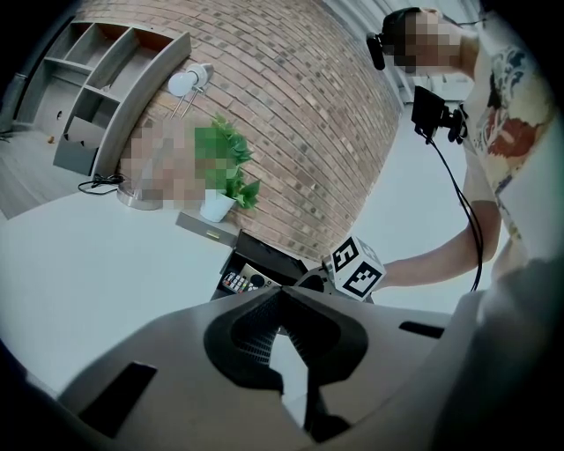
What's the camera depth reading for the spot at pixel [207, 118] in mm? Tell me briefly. Looks like 399 millimetres.
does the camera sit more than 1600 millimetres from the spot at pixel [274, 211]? No.
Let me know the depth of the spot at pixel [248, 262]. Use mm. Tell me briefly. Looks like 291 millimetres.
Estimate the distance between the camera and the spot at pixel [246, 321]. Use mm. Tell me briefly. About 65 millimetres from the camera.
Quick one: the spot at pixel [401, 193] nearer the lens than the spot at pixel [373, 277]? No.
